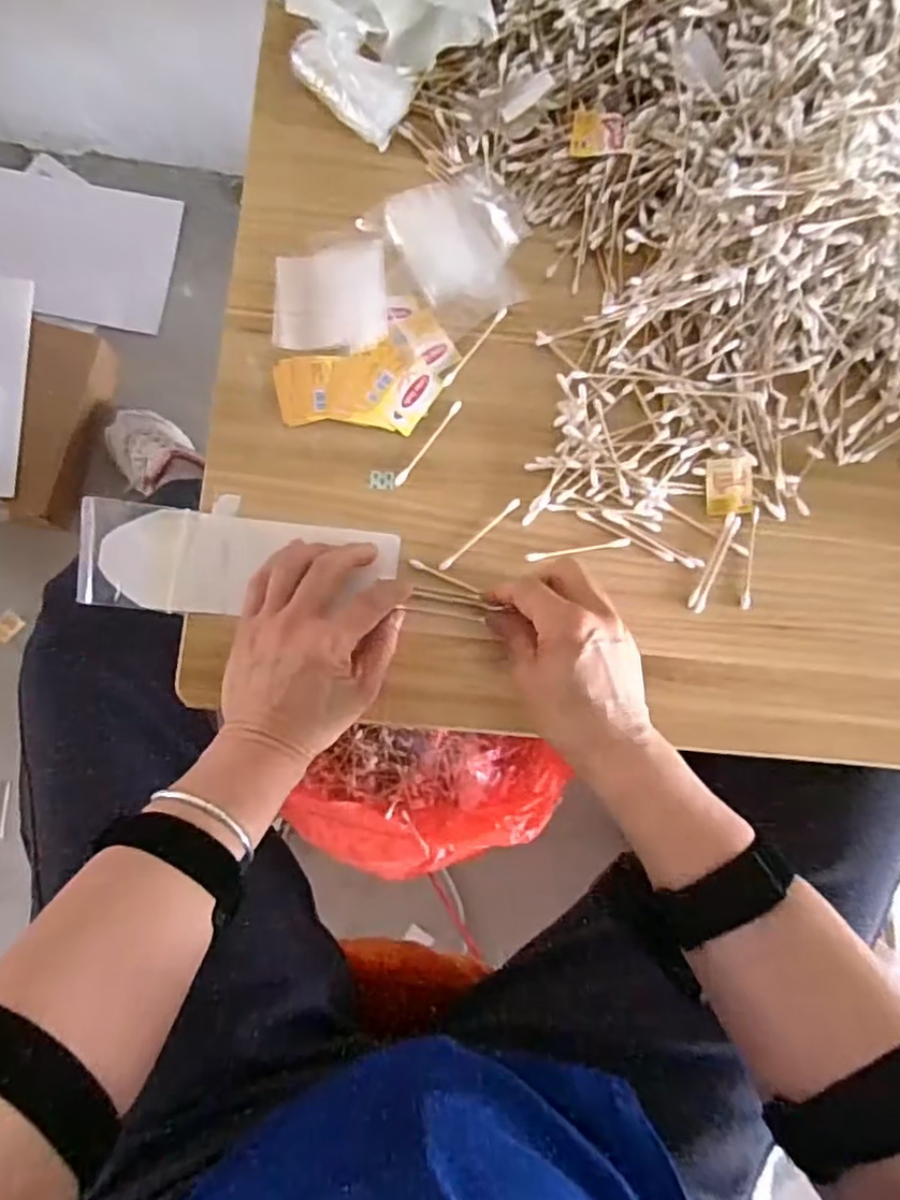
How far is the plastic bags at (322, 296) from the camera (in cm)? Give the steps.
Edges: (273, 296), (387, 296)
Actual span ≈ 8.1 cm
Apparent span = 387 − 273 = 114 px
Focal length ≈ 650 px
Depth = focal length × actual span ÷ apparent span = 650 × 8.1 ÷ 114 = 46.2 cm
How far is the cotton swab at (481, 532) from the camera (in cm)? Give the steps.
Edges: (440, 569), (520, 499)
Actual span ≈ 7.4 cm
Apparent span = √((520 − 440)² + (569 − 499)²) = 106 px
Depth = focal length × actual span ÷ apparent span = 650 × 7.4 ÷ 106 = 45.4 cm
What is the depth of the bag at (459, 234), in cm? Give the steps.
Edges: (383, 222), (519, 222)
Actual span ≈ 9.9 cm
Apparent span = 519 − 383 = 136 px
Depth = focal length × actual span ÷ apparent span = 650 × 9.9 ÷ 136 = 47.3 cm
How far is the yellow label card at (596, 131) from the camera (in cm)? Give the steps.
Edges: (569, 135), (624, 135)
Actual span ≈ 4.1 cm
Apparent span = 624 − 569 = 55 px
Depth = focal length × actual span ÷ apparent span = 650 × 4.1 ÷ 55 = 48.5 cm
